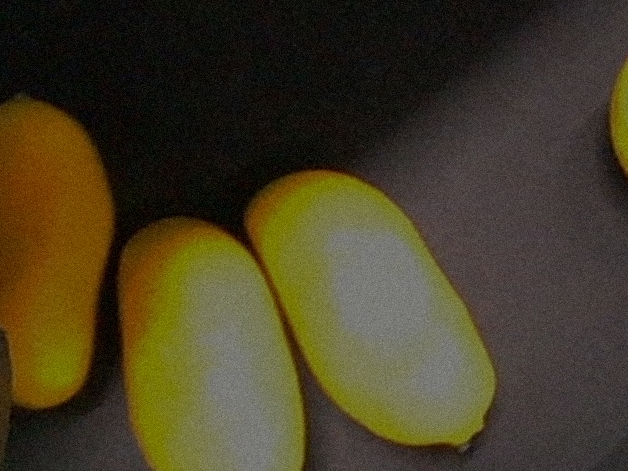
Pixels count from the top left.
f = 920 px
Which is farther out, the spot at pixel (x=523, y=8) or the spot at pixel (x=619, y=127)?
spot at pixel (x=523, y=8)

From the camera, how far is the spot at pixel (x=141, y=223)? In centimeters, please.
37.6

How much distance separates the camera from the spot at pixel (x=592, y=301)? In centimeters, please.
35.0

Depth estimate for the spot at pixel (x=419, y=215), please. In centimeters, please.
36.6

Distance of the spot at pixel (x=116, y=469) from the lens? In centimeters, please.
34.4

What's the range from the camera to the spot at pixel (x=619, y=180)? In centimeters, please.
36.2

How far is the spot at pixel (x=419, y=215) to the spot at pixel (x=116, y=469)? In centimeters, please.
15.0

